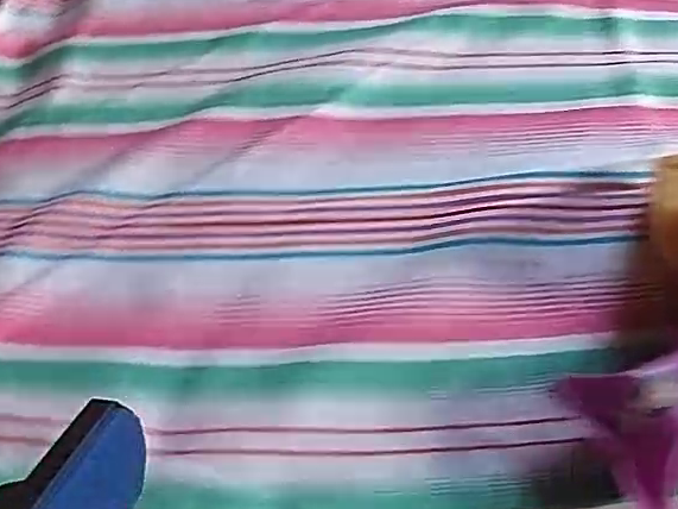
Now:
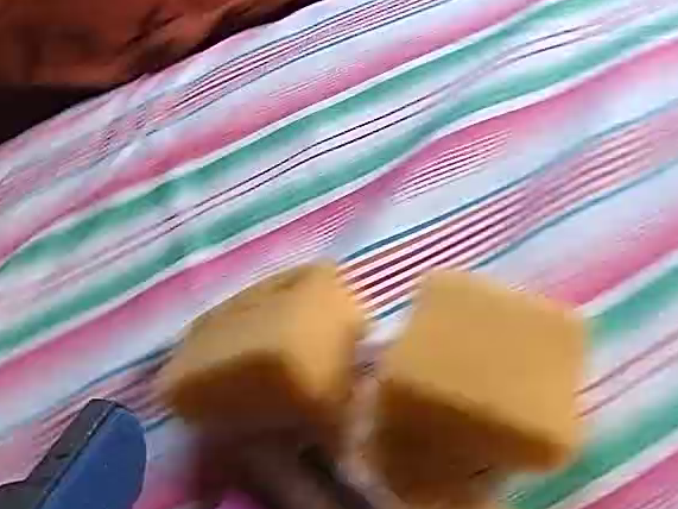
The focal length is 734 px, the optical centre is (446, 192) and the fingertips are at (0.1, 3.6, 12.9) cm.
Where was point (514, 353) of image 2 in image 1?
out of view
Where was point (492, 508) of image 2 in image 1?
out of view
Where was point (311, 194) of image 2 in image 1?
out of view
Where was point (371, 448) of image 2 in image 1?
out of view
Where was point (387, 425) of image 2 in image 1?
out of view
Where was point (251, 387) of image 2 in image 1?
out of view
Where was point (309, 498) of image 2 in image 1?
out of view
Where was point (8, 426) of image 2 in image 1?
[395, 182]
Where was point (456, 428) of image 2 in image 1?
out of view
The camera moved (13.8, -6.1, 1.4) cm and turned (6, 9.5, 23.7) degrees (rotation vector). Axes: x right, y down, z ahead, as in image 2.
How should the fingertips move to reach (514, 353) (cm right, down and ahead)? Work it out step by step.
Match in image 1: out of view, so can't triangulate
Estimated depth ≈ 23.2 cm
Right of the camera = (x - centre x) · depth / focal length = (514 - 446) · 23.2 / 734 = 2.1 cm
Down from the camera = (y - centre y) · depth / focal length = (353 - 192) · 23.2 / 734 = 5.1 cm
From the fingertips = (right, down, depth) - fingertips = (2.1, 5.1, 23.2) - (0.1, 3.6, 12.9) = (2.0, 1.5, 10.3) cm
Between the fingers? no
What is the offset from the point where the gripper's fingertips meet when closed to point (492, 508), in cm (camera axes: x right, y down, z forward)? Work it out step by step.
Match in image 1: out of view, so can't triangulate
Estimated depth ≈ 21.8 cm
Right of the camera ≈ 1.5 cm
Down from the camera ≈ 10.0 cm
From the fingertips = (right, down, depth) - fingertips = (1.5, 10.0, 21.8) - (0.1, 3.6, 12.9) = (1.4, 6.4, 8.9) cm
Between the fingers? no
